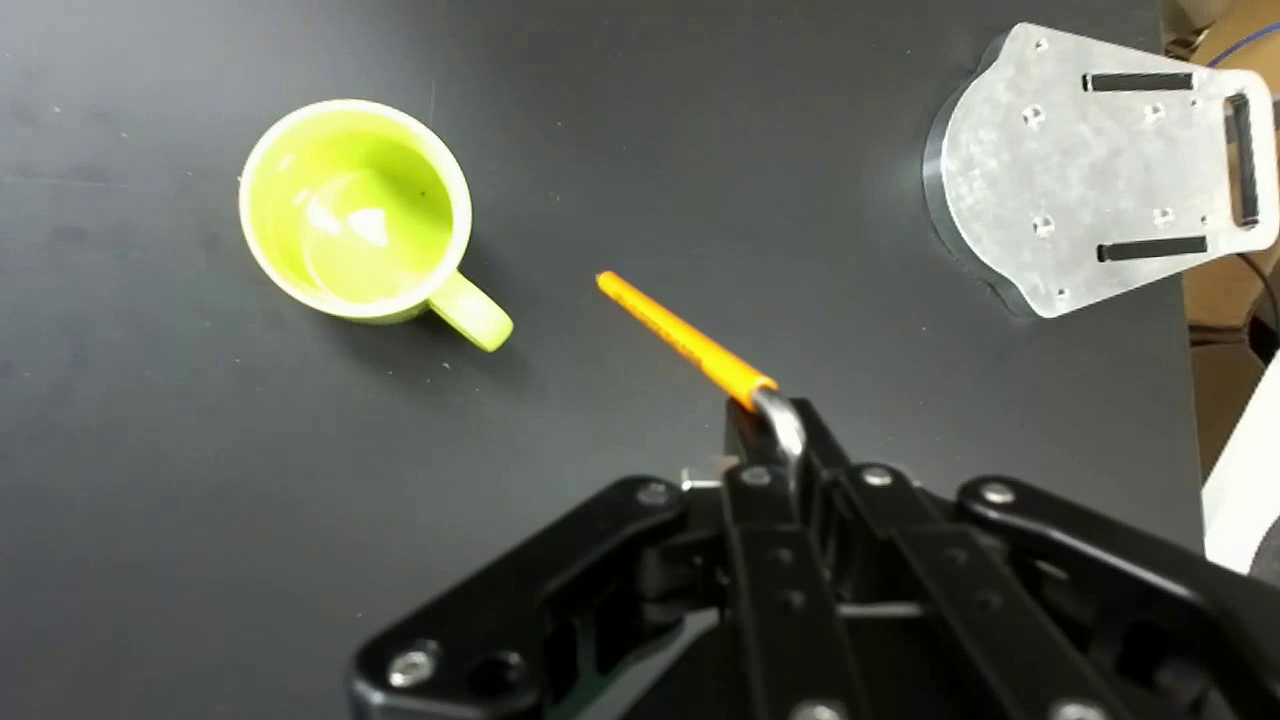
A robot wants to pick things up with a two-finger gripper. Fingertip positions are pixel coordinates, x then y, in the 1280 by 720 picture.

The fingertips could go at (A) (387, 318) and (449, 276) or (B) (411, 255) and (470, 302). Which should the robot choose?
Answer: B

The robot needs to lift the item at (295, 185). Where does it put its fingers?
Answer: [[402, 231], [513, 240]]

